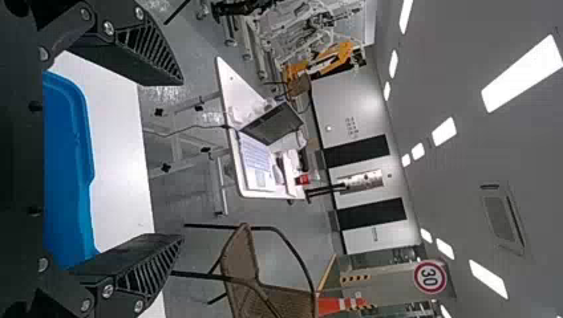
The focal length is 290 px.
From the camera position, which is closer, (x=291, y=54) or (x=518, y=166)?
(x=518, y=166)

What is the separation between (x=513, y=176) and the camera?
125.74 inches

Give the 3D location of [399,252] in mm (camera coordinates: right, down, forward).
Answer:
(3580, 3016, 9101)

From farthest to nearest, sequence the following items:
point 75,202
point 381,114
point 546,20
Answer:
1. point 381,114
2. point 546,20
3. point 75,202

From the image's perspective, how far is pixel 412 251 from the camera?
9.057 m

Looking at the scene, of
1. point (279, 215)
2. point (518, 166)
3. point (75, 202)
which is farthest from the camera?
point (279, 215)

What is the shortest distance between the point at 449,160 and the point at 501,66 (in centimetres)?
249.4

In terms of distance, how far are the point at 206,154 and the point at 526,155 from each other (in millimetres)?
3205

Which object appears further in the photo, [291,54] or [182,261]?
[291,54]

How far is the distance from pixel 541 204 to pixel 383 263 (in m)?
7.069

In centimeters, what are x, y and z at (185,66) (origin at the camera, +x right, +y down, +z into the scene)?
(-83.3, -75.2, 237.4)

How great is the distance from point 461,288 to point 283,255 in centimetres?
466.4

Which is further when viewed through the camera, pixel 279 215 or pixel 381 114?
pixel 381 114

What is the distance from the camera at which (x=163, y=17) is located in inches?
85.61

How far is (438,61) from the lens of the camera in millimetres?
4503

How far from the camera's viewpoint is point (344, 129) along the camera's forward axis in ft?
29.009

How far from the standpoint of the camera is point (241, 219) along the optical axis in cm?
277.1

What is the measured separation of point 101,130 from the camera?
1.495 feet

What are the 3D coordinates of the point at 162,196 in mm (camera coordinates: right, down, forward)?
(-734, 234, 1710)

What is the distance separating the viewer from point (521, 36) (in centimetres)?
253.5

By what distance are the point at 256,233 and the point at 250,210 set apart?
32.8cm

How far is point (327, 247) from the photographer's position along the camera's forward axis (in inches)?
296.31

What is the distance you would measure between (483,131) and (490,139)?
16.9cm
